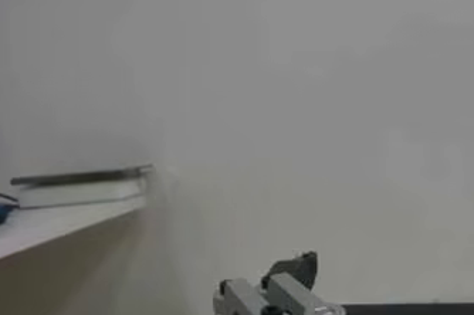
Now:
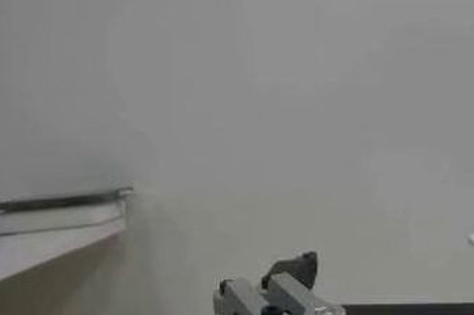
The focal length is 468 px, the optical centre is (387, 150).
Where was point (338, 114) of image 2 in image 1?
[353, 95]
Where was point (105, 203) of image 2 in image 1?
[127, 179]
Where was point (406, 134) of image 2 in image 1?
[419, 115]
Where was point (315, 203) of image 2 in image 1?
[330, 182]
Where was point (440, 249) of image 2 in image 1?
[451, 228]
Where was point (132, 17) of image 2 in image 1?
out of view
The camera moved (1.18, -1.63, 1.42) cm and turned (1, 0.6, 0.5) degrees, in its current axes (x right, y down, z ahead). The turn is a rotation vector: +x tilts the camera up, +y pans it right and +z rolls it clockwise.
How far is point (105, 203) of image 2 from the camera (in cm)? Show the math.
Same point in image 1: (127, 179)
Lens distortion: small
Without the rotation = (127, 179) rotated by (-1, -0.6, -0.5) degrees = (121, 190)
Shift in x = 121 − 105 = 16 px
Pixels from centre = 121 − 387 = -266 px
Depth = (focal length × move right − pixels from centre × move ahead) / shift = (468 × 1.18 − (-266) × 1.42) / 16 = (552.24 − (-377.72)) / 16 = 929.96 / 16 = 58.1 cm
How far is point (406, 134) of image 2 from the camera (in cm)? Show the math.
Same point in image 1: (419, 115)
Lens distortion: small
Without the rotation = (419, 115) rotated by (-1, -0.6, -0.5) degrees = (414, 123)
Shift in y = 123 − 134 = -11 px
Pixels from centre = 123 − 150 = -27 px
Depth = (focal length × move down − pixels from centre × move ahead) / shift = (468 × (-1.63) − (-27) × 1.42) / (-11) = (-762.84 − (-38.34)) / (-11) = -724.5 / (-11) = 65.9 cm
